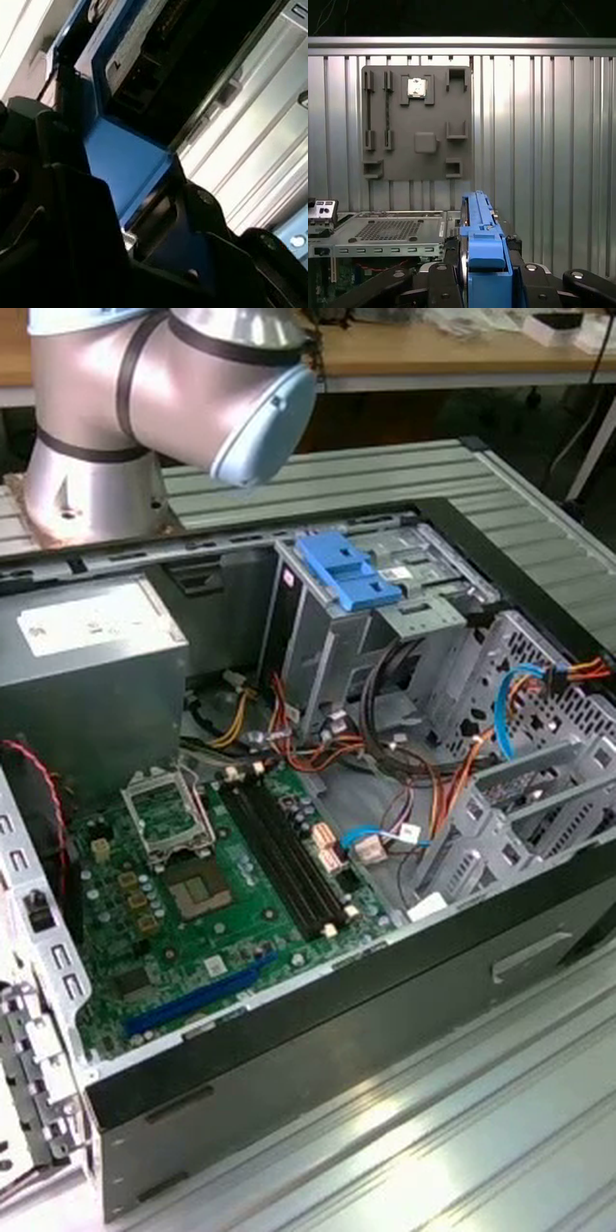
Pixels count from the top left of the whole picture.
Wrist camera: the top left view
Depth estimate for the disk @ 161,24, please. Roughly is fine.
The disk @ 161,24 appears at a camera distance of 5 inches.
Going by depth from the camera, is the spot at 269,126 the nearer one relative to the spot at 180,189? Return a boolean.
False
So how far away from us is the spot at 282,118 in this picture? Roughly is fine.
The image puts the spot at 282,118 at a depth of 22 inches.
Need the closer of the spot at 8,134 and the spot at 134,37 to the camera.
Looking at the spot at 8,134 and the spot at 134,37, the camera sits closer to the spot at 8,134.
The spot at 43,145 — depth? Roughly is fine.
The depth at the spot at 43,145 is 4 inches.
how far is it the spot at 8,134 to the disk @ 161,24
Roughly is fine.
Straight-line distance, the spot at 8,134 to the disk @ 161,24: 2 inches.
